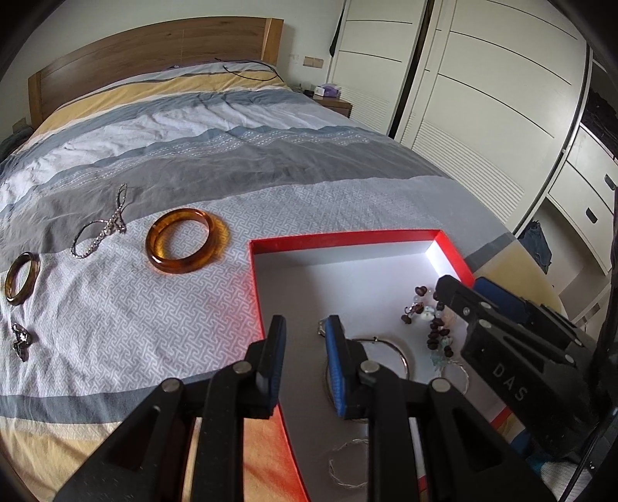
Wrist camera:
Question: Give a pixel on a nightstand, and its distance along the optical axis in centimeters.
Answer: 336,102, 136cm

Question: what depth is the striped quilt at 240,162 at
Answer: 31cm

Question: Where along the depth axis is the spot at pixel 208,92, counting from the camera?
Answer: 80cm

